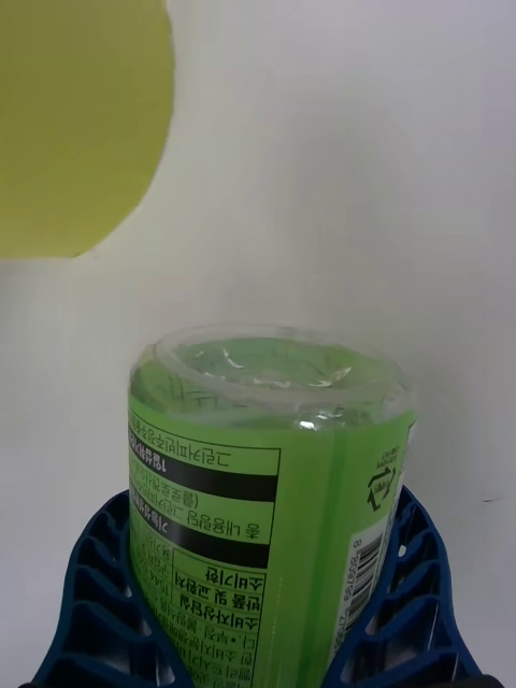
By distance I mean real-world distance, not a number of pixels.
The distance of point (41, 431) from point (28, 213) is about 0.137 meters.
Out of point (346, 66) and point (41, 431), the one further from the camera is point (41, 431).
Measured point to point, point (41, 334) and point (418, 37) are 0.221 meters apart.
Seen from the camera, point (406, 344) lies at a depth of 0.153 meters.
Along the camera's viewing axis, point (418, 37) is 0.141 meters out.
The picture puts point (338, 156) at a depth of 0.156 meters.
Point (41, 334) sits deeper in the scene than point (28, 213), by 0.077 meters.
